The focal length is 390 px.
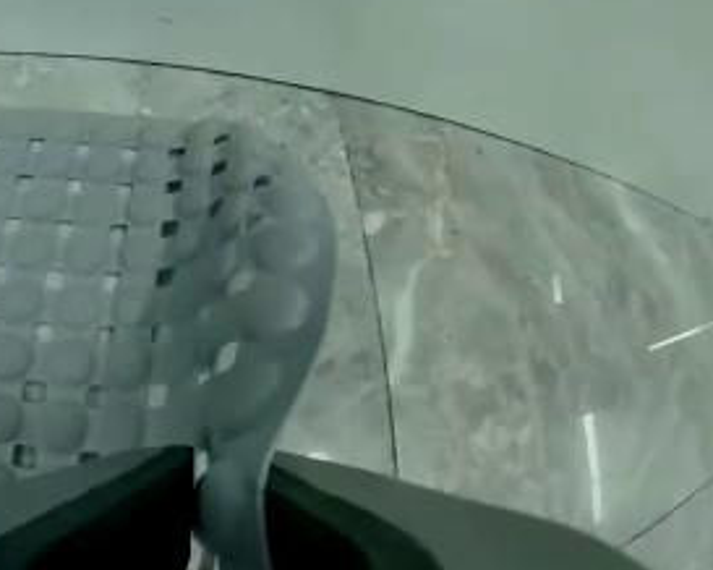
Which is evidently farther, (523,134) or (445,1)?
(523,134)

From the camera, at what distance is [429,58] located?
0.277 meters

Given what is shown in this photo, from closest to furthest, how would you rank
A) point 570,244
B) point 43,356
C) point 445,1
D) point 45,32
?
point 43,356, point 45,32, point 445,1, point 570,244

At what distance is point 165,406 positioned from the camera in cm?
15.0

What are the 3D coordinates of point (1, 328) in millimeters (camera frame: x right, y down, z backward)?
(-149, 23, -123)

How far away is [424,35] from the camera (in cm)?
25.9

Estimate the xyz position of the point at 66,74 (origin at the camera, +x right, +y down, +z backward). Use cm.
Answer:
(-17.7, -13.9, -18.4)

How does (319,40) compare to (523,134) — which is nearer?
(319,40)

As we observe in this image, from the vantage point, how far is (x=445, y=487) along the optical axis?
207 millimetres

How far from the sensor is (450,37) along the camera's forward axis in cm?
26.3

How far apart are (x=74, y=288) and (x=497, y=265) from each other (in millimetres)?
267

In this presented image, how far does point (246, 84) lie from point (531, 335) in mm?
261

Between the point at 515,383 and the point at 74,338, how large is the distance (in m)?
0.252

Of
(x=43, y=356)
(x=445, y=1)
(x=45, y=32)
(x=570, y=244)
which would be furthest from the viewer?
(x=570, y=244)

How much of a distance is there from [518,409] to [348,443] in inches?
4.73

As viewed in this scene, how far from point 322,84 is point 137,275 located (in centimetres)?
20.2

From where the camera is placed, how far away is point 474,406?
9.22 inches

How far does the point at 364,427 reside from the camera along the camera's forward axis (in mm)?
197

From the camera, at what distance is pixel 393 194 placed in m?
0.268

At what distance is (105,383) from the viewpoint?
0.461ft

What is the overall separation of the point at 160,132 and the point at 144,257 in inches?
3.40

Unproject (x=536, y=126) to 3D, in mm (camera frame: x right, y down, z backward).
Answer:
(174, -140, -363)
